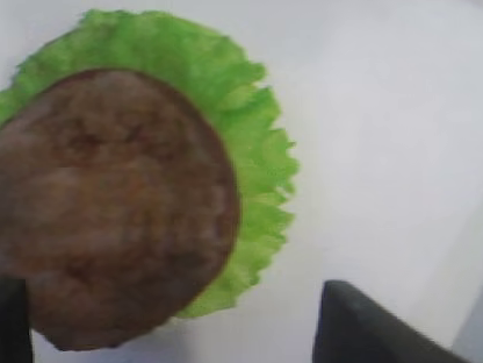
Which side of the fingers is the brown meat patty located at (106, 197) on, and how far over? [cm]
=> left 2.2 centimeters
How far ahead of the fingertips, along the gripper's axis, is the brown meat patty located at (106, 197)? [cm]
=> 6.9 centimeters
